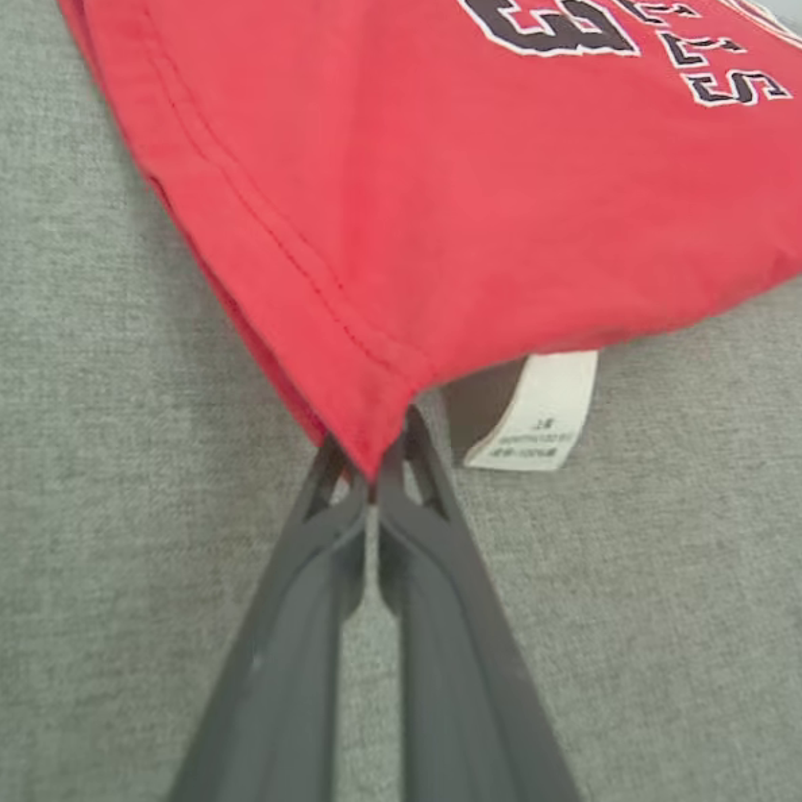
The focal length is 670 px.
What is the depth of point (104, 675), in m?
0.105
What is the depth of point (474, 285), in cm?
14.4
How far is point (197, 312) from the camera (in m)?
0.136
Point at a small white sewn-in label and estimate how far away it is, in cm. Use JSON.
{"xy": [535, 413], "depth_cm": 13.9}
